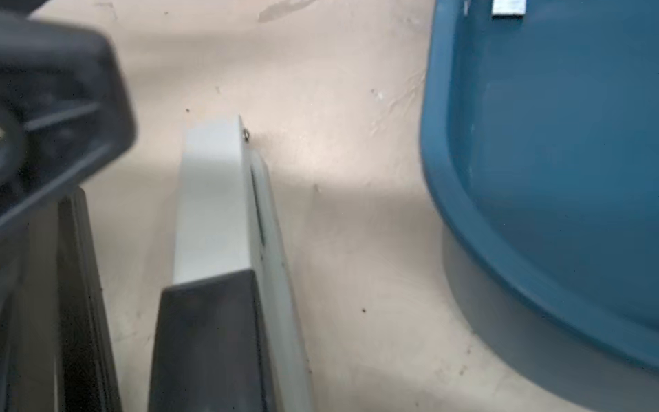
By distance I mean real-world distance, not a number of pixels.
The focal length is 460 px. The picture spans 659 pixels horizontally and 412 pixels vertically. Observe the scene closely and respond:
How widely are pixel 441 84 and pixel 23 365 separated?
4.89 inches

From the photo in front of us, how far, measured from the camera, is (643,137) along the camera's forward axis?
7.63 inches

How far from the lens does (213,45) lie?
0.253m

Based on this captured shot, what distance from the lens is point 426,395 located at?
0.502ft

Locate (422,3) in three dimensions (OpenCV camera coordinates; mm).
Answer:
(42, -94, 250)

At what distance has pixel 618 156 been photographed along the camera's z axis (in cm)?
19.0

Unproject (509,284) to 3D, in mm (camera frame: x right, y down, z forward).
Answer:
(31, 14, 100)

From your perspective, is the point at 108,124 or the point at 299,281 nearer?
the point at 108,124

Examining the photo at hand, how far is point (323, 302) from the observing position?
0.169m

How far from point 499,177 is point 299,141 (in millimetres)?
76

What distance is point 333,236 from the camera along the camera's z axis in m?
0.183

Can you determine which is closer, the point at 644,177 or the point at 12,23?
the point at 12,23

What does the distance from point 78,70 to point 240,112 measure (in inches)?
7.12

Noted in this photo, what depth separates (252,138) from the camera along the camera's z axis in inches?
8.39

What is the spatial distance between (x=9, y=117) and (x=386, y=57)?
20.5cm

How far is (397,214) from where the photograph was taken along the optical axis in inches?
7.35

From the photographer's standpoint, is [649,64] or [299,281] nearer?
[299,281]
